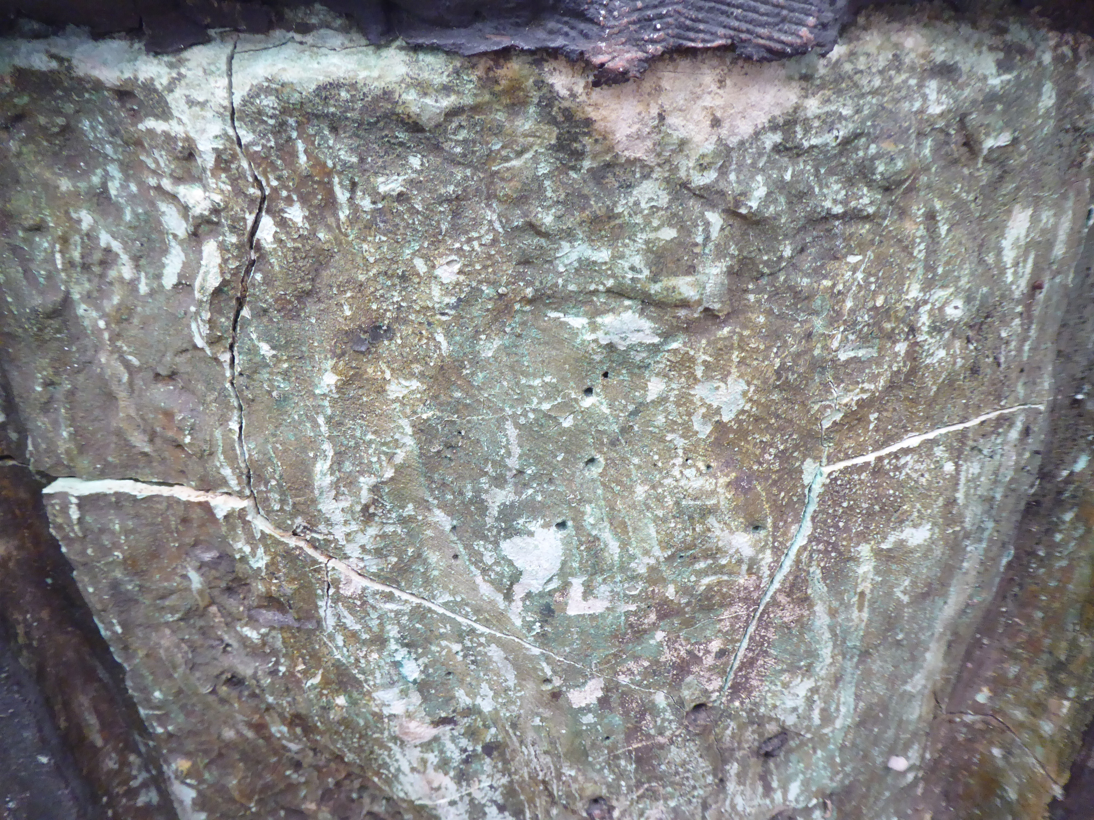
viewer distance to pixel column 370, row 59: 28.6 centimeters.
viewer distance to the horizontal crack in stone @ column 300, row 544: 33.9 centimeters.
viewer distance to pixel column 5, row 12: 27.9 centimeters.
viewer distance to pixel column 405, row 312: 31.4 centimeters.
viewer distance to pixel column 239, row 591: 35.0 centimeters.
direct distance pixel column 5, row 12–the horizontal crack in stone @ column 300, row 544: 22.9 centimeters.
